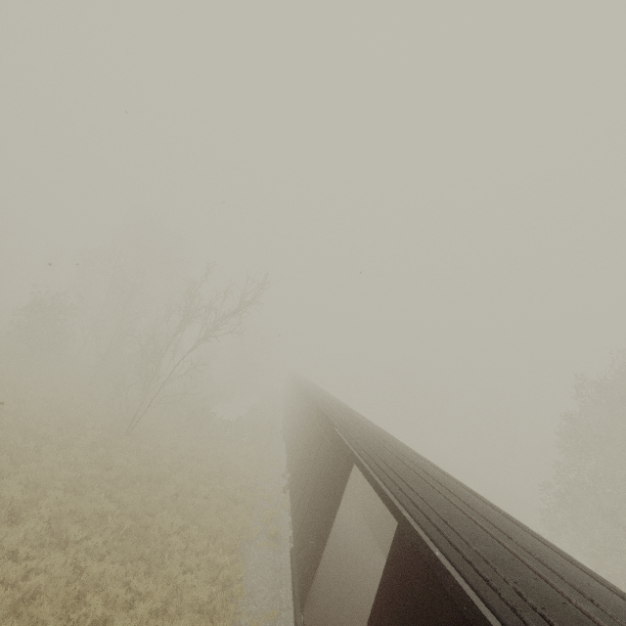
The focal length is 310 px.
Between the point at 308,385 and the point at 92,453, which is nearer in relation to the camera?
the point at 92,453

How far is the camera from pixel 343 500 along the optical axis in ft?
47.1

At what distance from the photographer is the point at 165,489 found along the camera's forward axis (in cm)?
1248

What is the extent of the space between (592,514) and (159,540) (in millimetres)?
23975

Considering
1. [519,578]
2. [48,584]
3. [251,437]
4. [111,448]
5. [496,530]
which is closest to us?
[519,578]

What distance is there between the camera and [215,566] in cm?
958

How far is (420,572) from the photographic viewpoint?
12.2 ft

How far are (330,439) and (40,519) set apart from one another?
8427 mm

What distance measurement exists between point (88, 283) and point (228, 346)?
28.5 meters

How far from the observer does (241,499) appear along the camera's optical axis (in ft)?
46.4

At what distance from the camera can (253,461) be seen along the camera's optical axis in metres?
19.8

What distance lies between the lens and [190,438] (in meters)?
18.8

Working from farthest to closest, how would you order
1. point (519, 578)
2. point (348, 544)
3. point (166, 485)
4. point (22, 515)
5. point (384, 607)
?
point (166, 485)
point (348, 544)
point (22, 515)
point (384, 607)
point (519, 578)

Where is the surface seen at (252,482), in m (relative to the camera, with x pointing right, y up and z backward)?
(-3.16, -8.90, -16.42)

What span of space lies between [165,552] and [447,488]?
8765 mm

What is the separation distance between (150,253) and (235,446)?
27.8 m

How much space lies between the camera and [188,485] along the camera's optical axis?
13148 mm

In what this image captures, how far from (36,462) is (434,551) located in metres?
14.0

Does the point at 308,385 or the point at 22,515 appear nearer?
the point at 22,515

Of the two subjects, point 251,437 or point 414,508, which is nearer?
point 414,508
